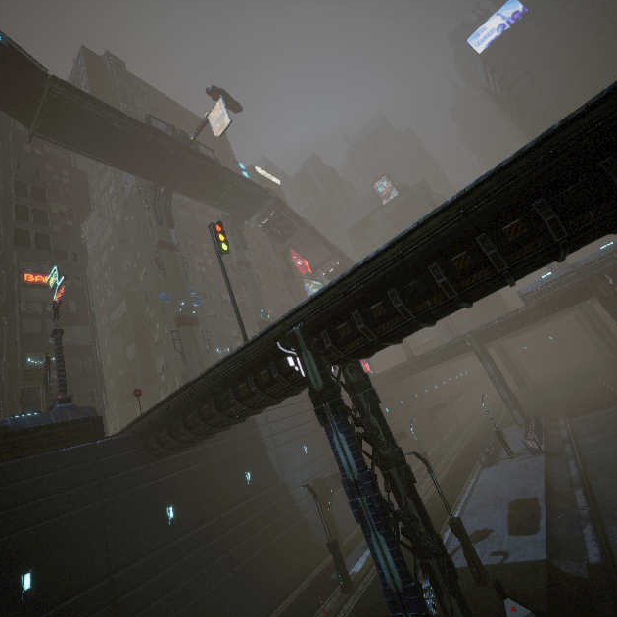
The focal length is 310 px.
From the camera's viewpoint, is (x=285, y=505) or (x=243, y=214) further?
(x=243, y=214)

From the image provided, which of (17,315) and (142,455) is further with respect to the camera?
(17,315)

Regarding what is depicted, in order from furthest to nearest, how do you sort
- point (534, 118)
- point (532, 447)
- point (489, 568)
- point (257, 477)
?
point (534, 118), point (532, 447), point (257, 477), point (489, 568)

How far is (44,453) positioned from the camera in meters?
14.5

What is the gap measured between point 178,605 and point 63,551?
6.11 meters

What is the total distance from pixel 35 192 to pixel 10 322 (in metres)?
14.4

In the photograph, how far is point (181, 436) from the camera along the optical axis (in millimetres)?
15574

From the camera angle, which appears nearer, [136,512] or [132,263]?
[136,512]

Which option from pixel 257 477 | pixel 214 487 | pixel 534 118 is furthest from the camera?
pixel 534 118

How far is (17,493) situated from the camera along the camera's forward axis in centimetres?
1326

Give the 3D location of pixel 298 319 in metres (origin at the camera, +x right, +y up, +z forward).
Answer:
(-0.38, -0.40, 11.44)

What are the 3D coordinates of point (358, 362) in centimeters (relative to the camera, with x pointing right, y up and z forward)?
(212, -227, 1319)

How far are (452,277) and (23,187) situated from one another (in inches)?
1578

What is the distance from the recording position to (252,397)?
42.2 ft

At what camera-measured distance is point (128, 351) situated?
36.6 metres

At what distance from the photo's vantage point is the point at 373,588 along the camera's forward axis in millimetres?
16795

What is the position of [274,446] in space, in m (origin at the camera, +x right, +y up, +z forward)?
(-2.66, -10.79, 24.73)

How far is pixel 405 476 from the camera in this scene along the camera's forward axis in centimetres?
1147

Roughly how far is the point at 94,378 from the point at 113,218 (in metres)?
27.6

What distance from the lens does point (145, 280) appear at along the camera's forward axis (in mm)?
38348

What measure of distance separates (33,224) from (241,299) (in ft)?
83.3

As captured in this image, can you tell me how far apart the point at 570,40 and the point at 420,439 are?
74360 mm

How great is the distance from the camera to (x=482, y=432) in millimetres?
42703
